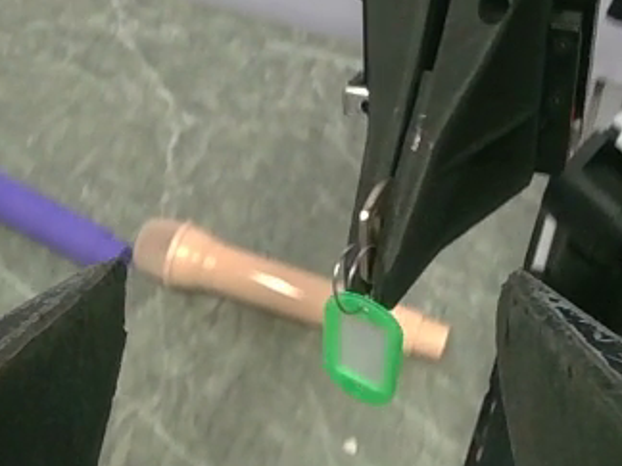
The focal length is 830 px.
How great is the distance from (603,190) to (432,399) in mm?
182

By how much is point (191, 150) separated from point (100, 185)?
3.28 inches

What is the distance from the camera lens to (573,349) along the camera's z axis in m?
0.102

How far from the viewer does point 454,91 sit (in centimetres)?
20.9

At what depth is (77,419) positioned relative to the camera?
0.126 meters

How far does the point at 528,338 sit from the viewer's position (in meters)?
0.123

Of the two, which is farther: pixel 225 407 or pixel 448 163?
pixel 225 407

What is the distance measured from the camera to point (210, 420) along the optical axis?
555 millimetres

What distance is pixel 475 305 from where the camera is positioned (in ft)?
2.062

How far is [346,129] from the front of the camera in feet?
2.481

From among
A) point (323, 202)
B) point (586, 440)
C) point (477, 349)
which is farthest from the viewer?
point (323, 202)

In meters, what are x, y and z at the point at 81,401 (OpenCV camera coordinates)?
(-0.034, 0.025, 0.127)

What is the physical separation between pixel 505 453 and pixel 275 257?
226 millimetres

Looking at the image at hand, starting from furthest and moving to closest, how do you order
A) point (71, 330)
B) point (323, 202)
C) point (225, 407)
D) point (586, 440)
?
point (323, 202) > point (225, 407) > point (71, 330) > point (586, 440)

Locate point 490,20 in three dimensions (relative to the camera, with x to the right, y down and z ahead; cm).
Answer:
(4.7, -5.6, 21.2)

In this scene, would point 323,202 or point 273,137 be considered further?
point 273,137

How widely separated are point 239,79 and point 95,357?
68.7 centimetres

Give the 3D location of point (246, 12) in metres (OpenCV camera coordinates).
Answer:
(-0.067, -0.236, 0.876)

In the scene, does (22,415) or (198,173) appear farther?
(198,173)

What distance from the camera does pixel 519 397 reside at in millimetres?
129

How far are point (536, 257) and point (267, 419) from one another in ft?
0.799

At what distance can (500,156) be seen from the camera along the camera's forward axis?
240mm

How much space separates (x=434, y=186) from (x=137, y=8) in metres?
0.732
